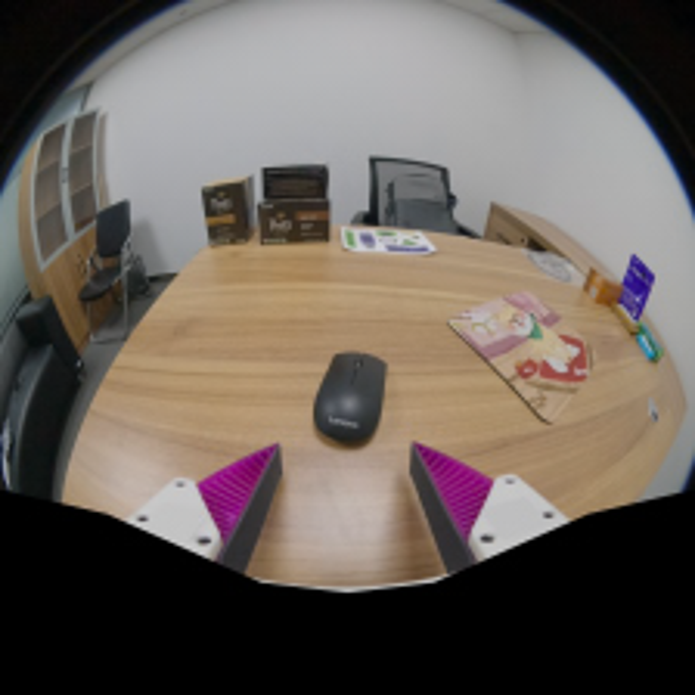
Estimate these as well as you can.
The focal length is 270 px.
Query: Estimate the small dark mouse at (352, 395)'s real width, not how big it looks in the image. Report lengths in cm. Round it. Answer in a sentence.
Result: In reality, the small dark mouse at (352, 395) is 6 centimetres wide.
